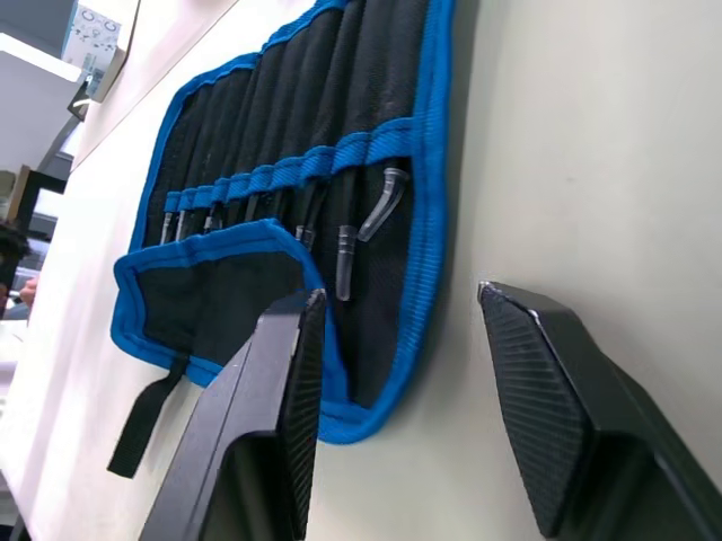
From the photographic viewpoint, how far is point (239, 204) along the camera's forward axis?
191 millimetres

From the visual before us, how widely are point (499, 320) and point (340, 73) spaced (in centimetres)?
11.1

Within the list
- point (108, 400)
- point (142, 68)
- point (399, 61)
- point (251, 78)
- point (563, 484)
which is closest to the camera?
point (563, 484)

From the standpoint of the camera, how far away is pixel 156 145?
0.990ft

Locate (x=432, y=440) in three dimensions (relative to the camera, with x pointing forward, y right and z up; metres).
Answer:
(0.108, 0.017, -0.042)

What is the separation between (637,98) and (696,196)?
26 millimetres

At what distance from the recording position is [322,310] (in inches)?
3.68

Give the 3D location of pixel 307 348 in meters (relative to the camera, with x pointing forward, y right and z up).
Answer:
(0.073, -0.009, -0.013)

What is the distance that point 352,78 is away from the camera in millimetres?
148

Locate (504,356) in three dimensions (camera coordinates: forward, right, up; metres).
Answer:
(0.084, 0.027, -0.017)

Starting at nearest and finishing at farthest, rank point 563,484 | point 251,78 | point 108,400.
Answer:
point 563,484
point 251,78
point 108,400

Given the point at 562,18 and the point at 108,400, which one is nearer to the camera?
the point at 562,18

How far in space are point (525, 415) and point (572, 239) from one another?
0.137ft

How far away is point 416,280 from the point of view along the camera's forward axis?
11.5 cm

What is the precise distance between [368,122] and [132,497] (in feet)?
0.766

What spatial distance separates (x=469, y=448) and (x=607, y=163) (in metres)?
0.070

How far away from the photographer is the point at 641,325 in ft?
0.272

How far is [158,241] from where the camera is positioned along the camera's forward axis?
26.6 centimetres

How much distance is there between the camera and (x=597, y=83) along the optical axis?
0.329ft

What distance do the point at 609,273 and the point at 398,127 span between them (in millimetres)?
67

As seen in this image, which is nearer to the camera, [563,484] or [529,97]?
[563,484]

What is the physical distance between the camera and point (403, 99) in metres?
0.126

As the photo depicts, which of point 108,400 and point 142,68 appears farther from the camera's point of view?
point 142,68
